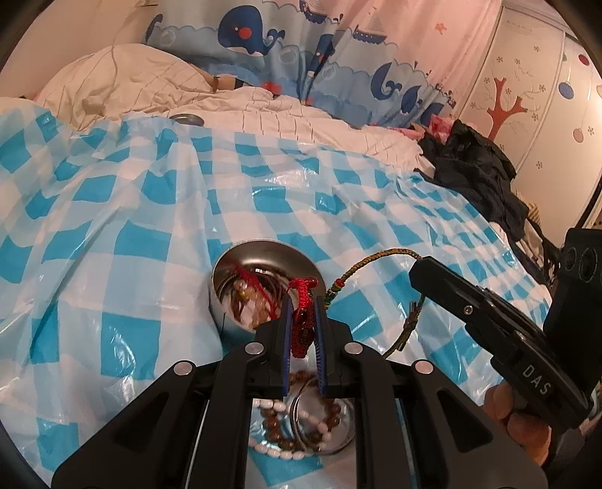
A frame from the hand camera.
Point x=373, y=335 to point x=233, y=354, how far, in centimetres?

Straight line: 17.9 centimetres.

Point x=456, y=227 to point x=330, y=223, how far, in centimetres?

Straight line: 44.5 centimetres.

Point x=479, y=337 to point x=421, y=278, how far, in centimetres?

Straight line: 4.8 centimetres.

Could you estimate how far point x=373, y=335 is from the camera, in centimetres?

The depth is 21.5 centimetres.

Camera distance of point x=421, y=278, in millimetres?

Estimated at 114 millimetres.

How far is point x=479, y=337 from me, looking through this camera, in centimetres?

8.2 centimetres.

